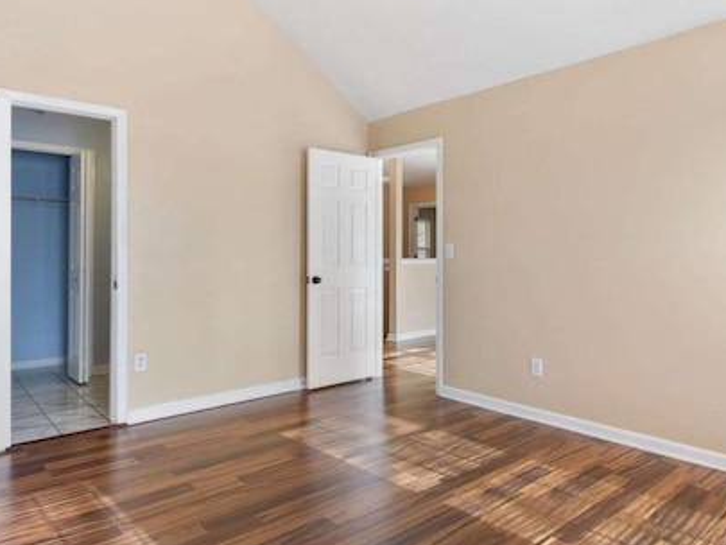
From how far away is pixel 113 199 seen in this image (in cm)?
356

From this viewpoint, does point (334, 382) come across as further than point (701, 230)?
Yes

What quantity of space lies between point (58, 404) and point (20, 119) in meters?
2.47

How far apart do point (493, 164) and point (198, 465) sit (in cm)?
290

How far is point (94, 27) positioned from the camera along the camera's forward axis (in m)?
3.40

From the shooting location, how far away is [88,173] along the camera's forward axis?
478cm

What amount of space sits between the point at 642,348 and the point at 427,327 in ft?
14.3

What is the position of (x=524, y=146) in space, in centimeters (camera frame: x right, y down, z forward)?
(116, -91, 385)

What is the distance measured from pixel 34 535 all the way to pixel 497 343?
3.09 metres

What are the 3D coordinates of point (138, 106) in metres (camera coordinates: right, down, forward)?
(-1.55, -1.14, 3.61)

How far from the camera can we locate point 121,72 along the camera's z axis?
11.6ft

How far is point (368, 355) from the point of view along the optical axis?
4.93 m

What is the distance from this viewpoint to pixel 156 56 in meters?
3.69

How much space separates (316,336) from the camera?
4.53 m

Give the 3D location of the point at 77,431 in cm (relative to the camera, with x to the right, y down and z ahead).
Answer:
(-189, 105, 348)

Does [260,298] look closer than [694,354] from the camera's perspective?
No

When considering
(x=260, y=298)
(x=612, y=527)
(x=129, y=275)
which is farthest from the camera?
(x=260, y=298)

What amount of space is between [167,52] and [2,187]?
147 centimetres

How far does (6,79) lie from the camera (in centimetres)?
308

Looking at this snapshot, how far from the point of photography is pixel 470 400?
13.9 feet

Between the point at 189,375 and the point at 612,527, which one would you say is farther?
the point at 189,375

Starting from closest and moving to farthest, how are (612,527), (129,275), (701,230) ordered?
(612,527), (701,230), (129,275)

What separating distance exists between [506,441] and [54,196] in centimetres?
490
